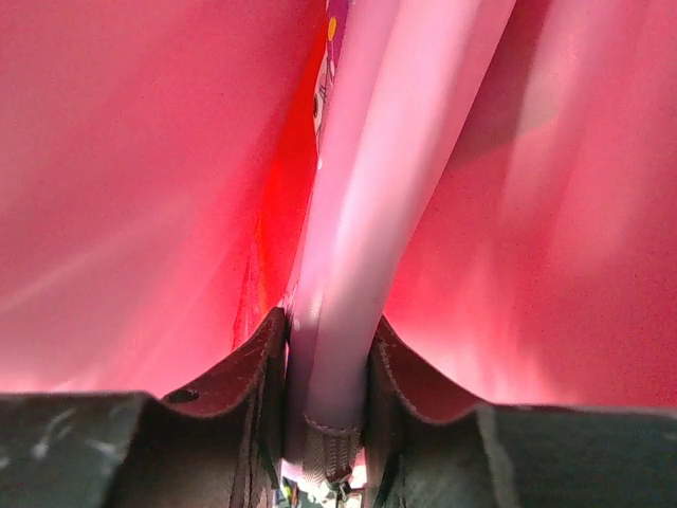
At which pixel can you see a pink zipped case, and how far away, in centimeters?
(365, 191), 9.2 centimeters

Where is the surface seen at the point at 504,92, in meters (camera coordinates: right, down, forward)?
(0.048, -0.048, 0.119)

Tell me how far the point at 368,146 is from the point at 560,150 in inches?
2.36

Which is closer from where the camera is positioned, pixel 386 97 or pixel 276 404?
pixel 386 97

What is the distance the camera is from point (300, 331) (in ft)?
0.366

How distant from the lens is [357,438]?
0.371ft

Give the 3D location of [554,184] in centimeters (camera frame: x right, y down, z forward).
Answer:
(6.1, -2.1, 11.7)

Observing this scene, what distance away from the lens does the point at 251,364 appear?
0.092m

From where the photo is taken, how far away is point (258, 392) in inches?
3.30

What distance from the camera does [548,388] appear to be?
0.131 m

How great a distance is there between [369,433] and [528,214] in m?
0.079

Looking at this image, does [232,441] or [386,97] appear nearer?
[232,441]

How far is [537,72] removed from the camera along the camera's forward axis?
0.363 ft

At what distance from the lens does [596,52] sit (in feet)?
0.338

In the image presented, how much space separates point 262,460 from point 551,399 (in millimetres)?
95

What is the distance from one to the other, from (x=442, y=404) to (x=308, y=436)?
2.23 inches

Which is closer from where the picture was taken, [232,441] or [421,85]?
[232,441]

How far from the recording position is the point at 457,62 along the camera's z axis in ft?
0.275
